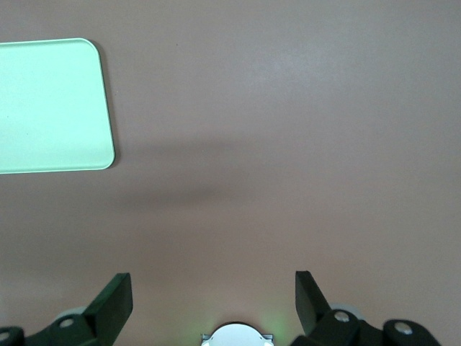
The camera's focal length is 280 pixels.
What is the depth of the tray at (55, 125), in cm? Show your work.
True span ≈ 27.0 cm
Opposite edges: (52, 40), (57, 171)
Apparent span = √((57 − 52)² + (171 − 40)²) = 131 px
Depth = focal length × true span ÷ apparent span = 280 × 27.0 ÷ 131 = 57.7 cm
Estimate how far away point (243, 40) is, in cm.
53.5
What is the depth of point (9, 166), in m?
0.623
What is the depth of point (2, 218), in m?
0.658
